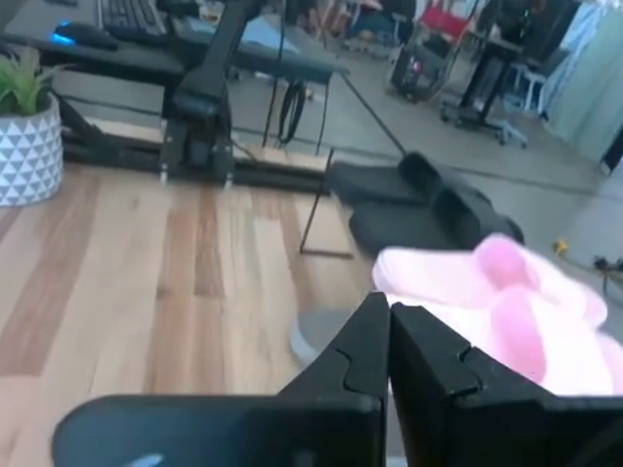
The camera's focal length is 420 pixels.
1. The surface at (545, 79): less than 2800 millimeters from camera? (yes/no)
no
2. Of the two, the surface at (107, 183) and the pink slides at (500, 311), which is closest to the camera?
the pink slides at (500, 311)
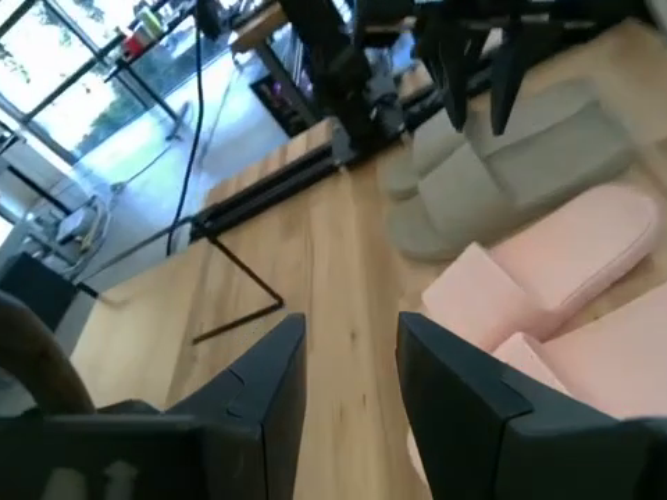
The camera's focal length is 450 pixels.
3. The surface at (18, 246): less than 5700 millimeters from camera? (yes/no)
yes
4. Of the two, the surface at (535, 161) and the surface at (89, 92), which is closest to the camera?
the surface at (535, 161)
